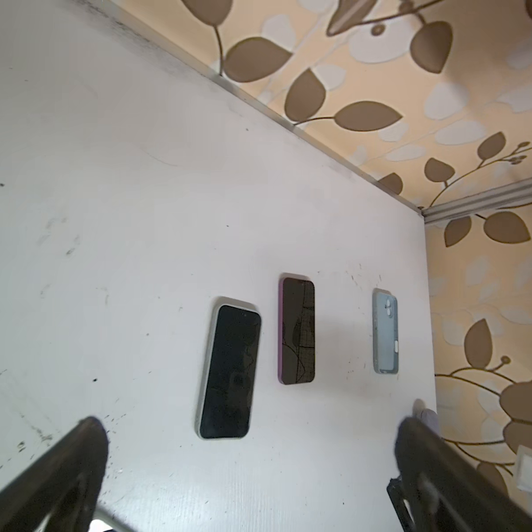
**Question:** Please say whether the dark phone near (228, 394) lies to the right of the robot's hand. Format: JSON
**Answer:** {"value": false}

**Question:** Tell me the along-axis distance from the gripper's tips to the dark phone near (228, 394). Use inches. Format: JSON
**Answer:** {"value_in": 7.9}

